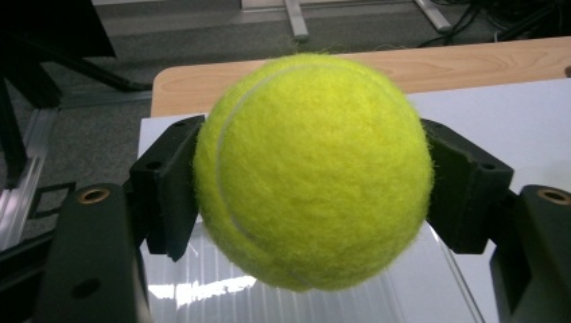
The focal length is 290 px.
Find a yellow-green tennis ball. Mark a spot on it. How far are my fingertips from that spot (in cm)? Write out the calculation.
Where the fingertips would meet: pixel (298, 148), depth ≈ 10.8 cm
Yellow-green tennis ball: pixel (311, 162), depth ≈ 7.2 cm
Forward = object depth - fingertip depth = 7.2 - 10.8 = -3.6 cm
Right of the fingertips ≈ 0.2 cm
Down from the fingertips ≈ 0.5 cm
Total distance = √(forward² + right² + down²) = √((-3.6)² + 0.2² + 0.5²) = 3.6 cm
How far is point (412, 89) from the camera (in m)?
0.358
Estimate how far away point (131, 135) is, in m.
1.106
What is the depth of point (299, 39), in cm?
147.0
